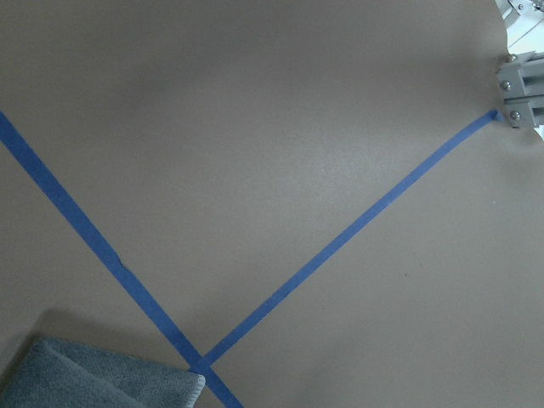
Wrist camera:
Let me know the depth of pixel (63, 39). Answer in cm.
23.2cm
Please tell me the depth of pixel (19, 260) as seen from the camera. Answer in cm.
23.5cm
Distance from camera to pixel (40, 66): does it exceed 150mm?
yep
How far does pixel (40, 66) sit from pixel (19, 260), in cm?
11.5cm
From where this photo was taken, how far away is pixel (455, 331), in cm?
40.5cm
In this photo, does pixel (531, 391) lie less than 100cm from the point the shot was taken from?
yep
